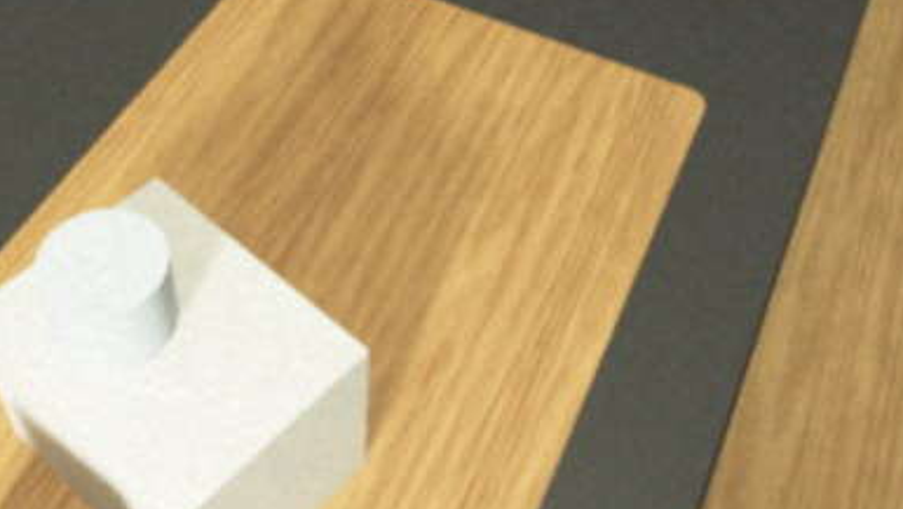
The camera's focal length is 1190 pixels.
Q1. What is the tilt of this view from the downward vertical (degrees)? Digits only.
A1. 36

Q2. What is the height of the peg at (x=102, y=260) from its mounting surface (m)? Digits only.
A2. 0.029

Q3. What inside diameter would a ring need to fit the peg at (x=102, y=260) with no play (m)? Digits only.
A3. 0.035

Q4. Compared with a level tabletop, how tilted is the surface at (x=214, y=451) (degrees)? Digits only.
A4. 0

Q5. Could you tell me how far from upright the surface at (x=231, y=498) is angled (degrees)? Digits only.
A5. 0

